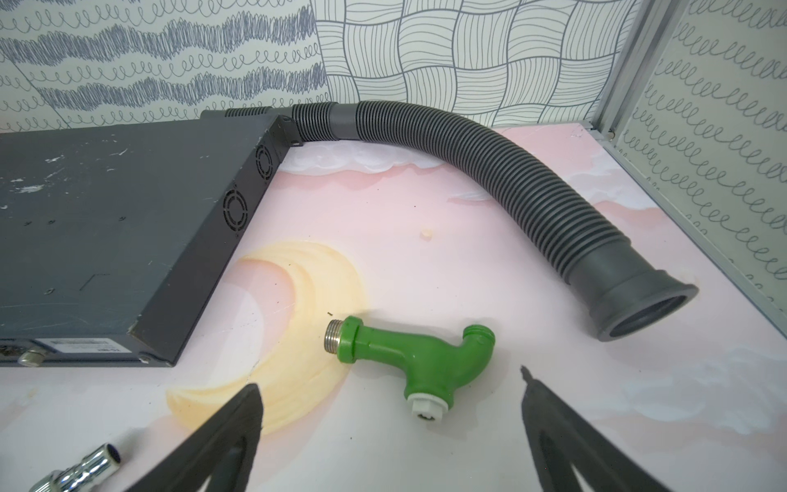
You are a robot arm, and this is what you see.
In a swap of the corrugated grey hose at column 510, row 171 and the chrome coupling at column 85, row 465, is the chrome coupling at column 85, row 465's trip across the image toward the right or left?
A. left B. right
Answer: B.
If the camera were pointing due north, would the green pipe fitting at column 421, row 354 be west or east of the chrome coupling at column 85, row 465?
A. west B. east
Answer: B.
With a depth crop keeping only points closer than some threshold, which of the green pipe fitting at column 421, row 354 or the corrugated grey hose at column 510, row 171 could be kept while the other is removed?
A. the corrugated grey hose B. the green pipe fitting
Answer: B.
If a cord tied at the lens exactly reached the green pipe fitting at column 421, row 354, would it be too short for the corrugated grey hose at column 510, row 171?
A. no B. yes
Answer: B.
